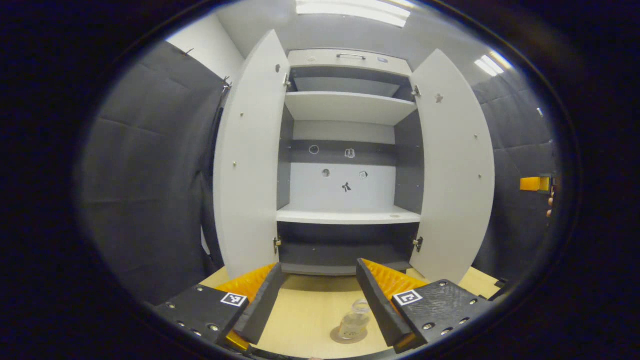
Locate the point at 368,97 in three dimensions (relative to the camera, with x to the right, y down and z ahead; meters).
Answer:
(0.171, -0.337, 0.468)

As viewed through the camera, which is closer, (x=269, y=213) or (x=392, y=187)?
(x=269, y=213)

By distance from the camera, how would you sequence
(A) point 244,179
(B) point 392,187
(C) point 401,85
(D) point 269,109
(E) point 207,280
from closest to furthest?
(A) point 244,179 < (D) point 269,109 < (E) point 207,280 < (C) point 401,85 < (B) point 392,187

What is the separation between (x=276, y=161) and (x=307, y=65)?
0.45 metres

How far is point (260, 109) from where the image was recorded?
0.30 metres

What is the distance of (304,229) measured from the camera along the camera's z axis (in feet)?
2.42

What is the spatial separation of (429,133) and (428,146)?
0.164 feet

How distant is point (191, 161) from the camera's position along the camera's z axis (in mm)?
766

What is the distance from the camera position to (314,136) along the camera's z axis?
74.6 centimetres

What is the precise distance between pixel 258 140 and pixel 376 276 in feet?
1.13

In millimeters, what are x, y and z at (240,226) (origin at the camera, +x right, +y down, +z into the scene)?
(-145, 92, 260)

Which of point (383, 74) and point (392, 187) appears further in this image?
point (392, 187)

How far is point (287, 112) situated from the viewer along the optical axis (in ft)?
1.94

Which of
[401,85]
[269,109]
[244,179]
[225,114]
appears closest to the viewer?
[225,114]

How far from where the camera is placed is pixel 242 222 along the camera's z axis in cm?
26.6

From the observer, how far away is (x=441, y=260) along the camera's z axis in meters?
0.29

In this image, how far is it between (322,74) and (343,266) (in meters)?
0.85

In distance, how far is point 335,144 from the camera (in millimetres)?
746

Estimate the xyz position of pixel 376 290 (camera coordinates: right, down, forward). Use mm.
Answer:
(40, 84, 81)

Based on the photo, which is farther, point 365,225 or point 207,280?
point 365,225

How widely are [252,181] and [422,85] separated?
2.070 ft

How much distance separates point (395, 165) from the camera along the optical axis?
0.73 meters

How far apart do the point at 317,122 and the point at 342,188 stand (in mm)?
390
